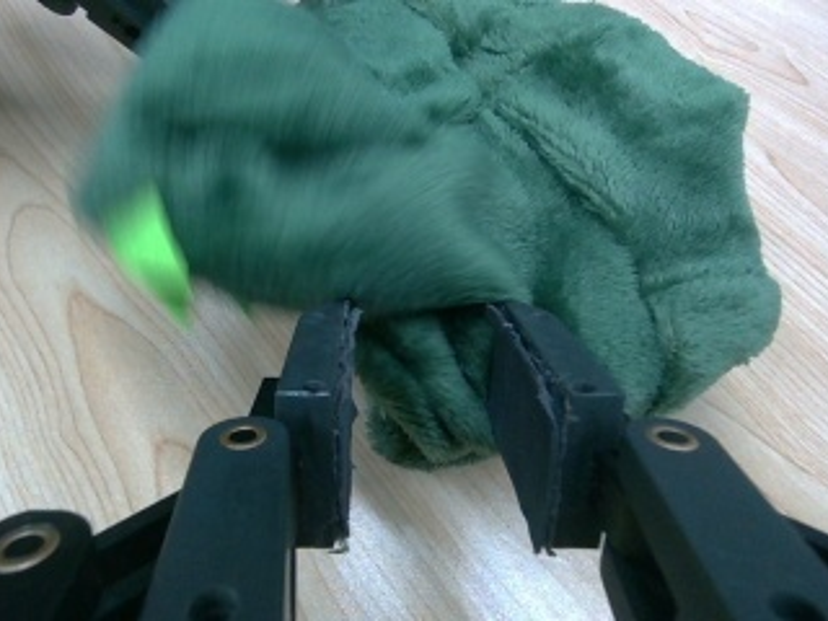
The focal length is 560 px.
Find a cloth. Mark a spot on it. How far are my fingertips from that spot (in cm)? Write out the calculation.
Where the fingertips would meet: pixel (418, 342), depth ≈ 11.2 cm
Cloth: pixel (417, 159), depth ≈ 10.5 cm
Forward = object depth − fingertip depth = 10.5 − 11.2 = -0.7 cm
Right of the fingertips ≈ -0.1 cm
Down from the fingertips ≈ -3.5 cm
Straight-line distance = √(forward² + right² + down²) = √((-0.7)² + (-0.1)² + (-3.5)²) = 3.6 cm
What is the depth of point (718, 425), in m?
0.15
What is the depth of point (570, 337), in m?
0.09
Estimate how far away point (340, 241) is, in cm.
9.7
